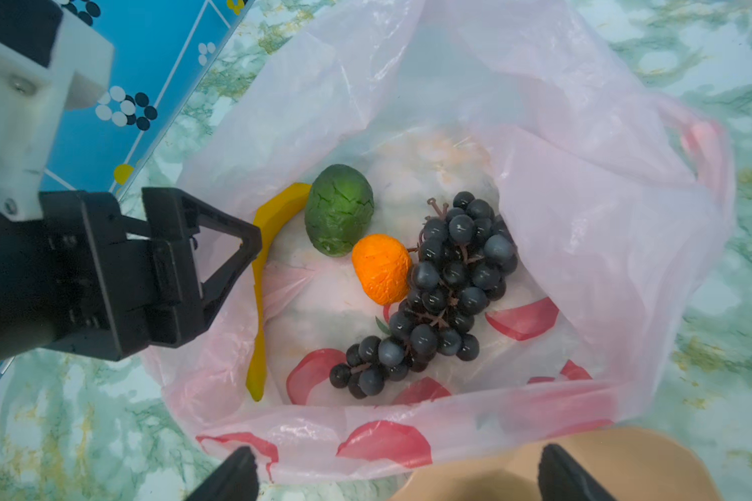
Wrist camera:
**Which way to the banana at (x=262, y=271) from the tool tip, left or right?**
Left.

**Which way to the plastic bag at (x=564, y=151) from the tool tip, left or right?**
Right.

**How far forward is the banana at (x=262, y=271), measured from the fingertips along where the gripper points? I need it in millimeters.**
222 mm.

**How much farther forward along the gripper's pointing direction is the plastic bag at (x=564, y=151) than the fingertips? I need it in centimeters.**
13.3 cm.

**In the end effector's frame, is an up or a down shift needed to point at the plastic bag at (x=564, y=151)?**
Up.

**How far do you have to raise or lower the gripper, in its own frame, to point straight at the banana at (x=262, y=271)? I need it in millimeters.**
52 mm down.

